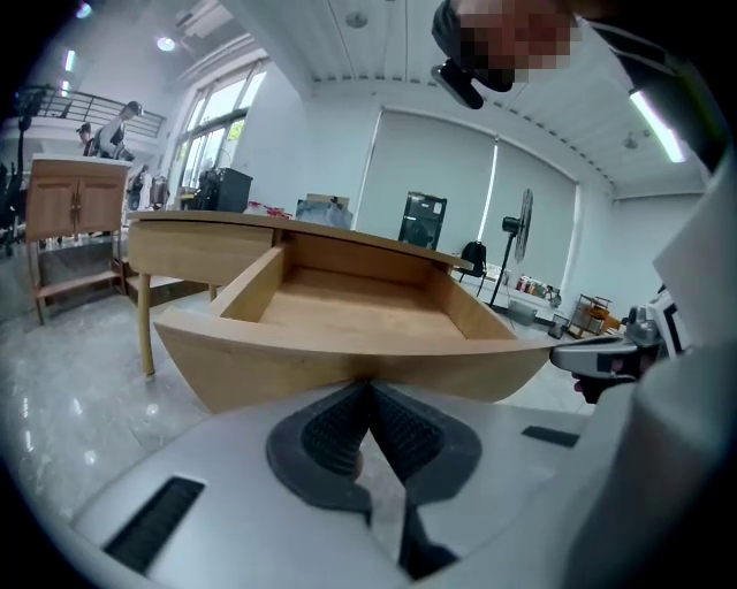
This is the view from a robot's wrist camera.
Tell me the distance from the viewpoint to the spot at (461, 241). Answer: approximately 2.26 metres
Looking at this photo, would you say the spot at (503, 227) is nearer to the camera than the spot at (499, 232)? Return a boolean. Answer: true
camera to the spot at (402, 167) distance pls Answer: approximately 2.11 metres
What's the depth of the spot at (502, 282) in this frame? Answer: approximately 2.21 metres
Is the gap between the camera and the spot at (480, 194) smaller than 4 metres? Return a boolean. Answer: true
